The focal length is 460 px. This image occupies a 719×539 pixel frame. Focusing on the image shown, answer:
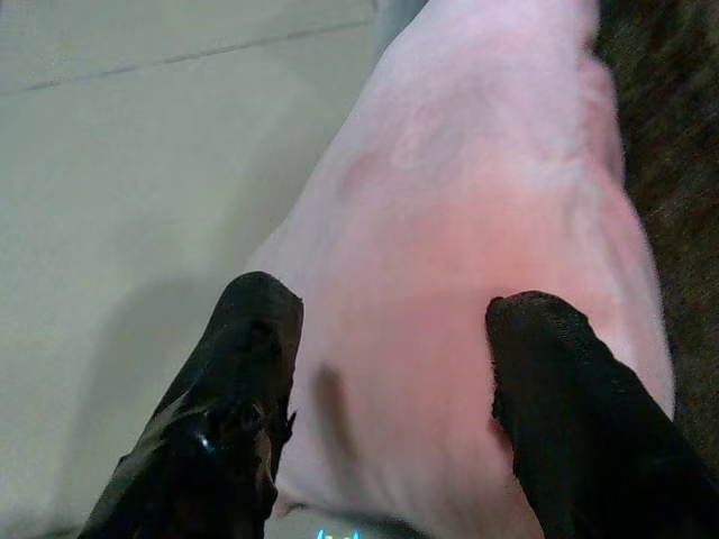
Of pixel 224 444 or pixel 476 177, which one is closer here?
pixel 224 444

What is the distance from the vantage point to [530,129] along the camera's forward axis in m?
0.13

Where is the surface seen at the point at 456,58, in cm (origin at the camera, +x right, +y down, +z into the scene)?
(3.4, -7.4, 16.1)

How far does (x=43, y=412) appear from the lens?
0.45m

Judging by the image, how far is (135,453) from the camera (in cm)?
6.4

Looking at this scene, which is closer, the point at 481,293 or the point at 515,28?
the point at 481,293

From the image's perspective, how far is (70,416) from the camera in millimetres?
447

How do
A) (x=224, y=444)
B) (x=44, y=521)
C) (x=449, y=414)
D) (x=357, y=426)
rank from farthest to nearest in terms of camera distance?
(x=44, y=521)
(x=357, y=426)
(x=449, y=414)
(x=224, y=444)

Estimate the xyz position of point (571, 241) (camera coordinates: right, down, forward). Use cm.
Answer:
(5.1, -0.6, 11.1)

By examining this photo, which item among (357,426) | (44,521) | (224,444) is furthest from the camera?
(44,521)

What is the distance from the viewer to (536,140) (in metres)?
0.13

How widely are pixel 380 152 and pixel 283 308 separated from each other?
98 mm

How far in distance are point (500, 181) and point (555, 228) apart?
0.064 feet

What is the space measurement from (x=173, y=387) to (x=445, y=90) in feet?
0.43

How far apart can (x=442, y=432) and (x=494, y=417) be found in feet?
0.05

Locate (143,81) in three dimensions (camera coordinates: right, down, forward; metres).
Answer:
(-0.294, -0.251, 0.614)

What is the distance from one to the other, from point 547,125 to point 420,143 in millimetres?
39

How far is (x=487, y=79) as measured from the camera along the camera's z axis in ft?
0.48

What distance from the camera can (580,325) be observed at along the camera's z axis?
3.13 inches

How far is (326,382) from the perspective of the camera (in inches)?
6.01

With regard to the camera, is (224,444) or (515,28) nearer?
(224,444)

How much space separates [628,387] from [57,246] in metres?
0.60

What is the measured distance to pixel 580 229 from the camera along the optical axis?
0.11 m
